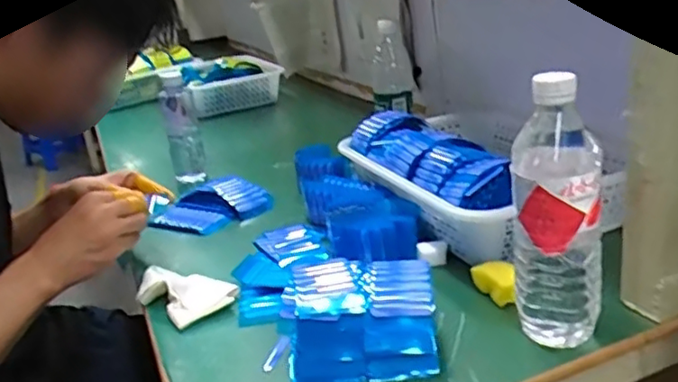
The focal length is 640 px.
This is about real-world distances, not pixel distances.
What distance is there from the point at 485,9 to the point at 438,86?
17.4cm

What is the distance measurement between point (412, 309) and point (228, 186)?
1.626ft

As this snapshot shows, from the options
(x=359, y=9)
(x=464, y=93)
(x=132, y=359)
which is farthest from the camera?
(x=359, y=9)

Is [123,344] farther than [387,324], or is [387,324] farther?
[123,344]

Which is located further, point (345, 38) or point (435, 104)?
point (345, 38)

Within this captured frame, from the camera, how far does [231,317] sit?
64.9cm

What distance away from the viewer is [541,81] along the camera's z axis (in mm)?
496

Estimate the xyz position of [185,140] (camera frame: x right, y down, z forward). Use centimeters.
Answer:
(-26.4, -8.8, 109.2)

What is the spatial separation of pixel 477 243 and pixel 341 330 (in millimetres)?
214

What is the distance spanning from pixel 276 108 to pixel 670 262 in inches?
49.69

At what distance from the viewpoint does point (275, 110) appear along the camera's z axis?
1688mm

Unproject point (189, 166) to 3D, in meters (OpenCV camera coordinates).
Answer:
(-0.270, -0.045, 1.147)

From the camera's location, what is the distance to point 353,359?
537 millimetres

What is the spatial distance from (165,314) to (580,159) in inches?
16.89

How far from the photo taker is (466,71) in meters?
1.151

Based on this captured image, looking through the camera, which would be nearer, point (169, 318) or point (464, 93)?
point (169, 318)

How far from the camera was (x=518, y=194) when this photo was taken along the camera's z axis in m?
0.534

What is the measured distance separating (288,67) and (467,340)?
1.299 meters

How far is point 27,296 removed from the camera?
2.005ft

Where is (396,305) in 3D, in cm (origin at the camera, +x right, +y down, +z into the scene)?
(4.9, 9.8, 54.3)

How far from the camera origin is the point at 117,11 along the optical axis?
0.577 metres

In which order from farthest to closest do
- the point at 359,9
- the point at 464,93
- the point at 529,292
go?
1. the point at 359,9
2. the point at 464,93
3. the point at 529,292

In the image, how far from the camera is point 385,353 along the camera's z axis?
534 mm
